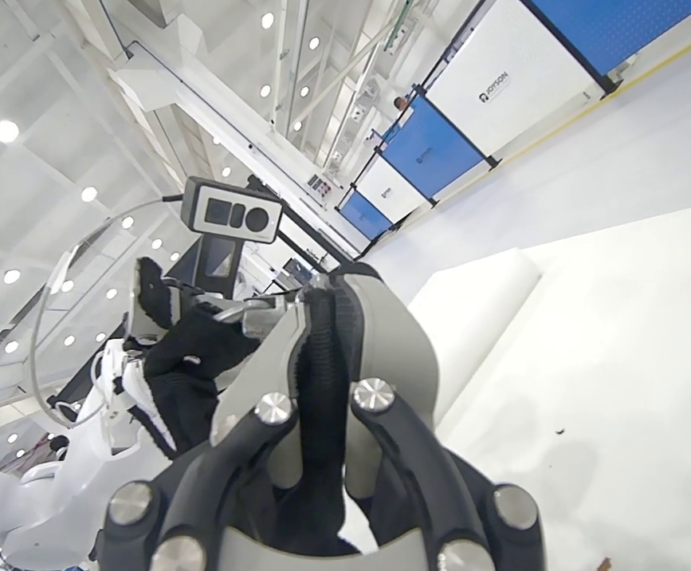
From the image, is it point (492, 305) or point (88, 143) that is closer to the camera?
point (492, 305)

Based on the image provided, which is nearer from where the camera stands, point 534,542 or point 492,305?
point 534,542

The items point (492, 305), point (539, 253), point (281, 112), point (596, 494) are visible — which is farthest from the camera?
point (281, 112)

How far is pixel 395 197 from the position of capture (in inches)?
186.95

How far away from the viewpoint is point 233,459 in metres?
0.074

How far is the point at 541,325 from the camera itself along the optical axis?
39.5 cm

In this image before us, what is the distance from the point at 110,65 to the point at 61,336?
3.856 m

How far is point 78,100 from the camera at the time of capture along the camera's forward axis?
140.60 inches

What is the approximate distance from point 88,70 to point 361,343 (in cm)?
455.4

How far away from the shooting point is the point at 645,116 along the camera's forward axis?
6.731ft

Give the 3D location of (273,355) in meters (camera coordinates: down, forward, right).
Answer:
(0.019, 0.098, -0.019)

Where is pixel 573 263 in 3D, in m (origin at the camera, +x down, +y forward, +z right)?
(-0.023, 0.429, 0.252)

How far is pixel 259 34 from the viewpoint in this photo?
191.94 inches

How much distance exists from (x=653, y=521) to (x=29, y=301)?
6.151 meters

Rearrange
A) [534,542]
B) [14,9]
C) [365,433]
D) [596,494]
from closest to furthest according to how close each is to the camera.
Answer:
[534,542], [365,433], [596,494], [14,9]

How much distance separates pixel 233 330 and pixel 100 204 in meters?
5.676

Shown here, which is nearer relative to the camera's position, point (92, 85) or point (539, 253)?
point (539, 253)

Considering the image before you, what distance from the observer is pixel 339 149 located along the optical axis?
605.9cm

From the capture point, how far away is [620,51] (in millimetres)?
2623

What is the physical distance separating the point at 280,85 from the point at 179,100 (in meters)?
2.029

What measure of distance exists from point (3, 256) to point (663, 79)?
5.848 metres

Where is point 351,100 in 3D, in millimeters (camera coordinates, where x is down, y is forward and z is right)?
(-2773, 5929, 41)

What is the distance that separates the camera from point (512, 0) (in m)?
2.738
